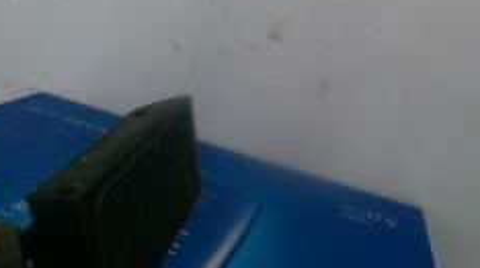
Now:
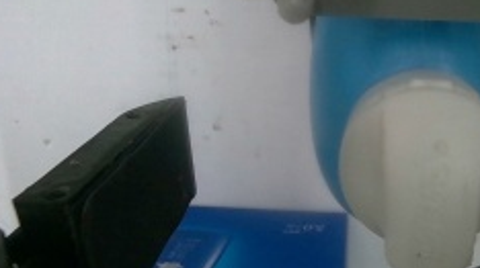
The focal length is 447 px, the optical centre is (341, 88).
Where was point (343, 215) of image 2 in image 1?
[419, 210]
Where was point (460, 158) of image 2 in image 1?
moved
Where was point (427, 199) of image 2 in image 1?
moved
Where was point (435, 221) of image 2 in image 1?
moved
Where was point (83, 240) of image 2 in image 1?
on the gripper
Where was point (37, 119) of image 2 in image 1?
out of view
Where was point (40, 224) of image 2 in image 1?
on the gripper
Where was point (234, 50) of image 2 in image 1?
out of view
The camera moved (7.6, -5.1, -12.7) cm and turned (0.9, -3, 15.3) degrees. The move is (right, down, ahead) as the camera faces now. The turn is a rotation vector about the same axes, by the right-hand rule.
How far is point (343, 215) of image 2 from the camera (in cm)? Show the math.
In image 1: (419, 210)
Lens distortion: small
With the camera's turn undone = (419, 210) rotated by (-0.9, 3, -15.3) degrees = (474, 191)
Disparity in x = 474 - 343 = 131 px
Pixels from centre = 474 - 341 = 133 px
Depth = (focal length · move right - pixels from centre · move ahead) / disparity = (447 · 7.6 - 133 · (-12.7)) / 131 = (3397.2 - (-1689.1)) / 131 = 5086.3 / 131 = 38.8 cm
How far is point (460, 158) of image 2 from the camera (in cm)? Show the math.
In image 1: it moved, so can't triangulate
Depth ≈ 7.8 cm
